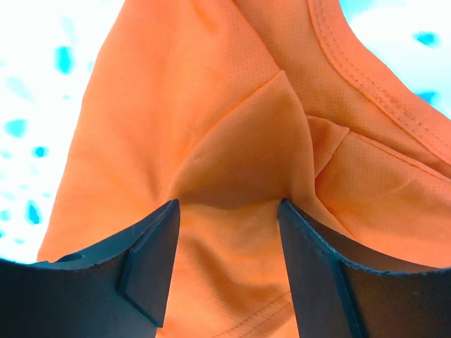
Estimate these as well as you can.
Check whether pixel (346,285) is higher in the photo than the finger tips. no
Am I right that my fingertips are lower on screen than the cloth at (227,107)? yes
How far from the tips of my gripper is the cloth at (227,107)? 5 cm
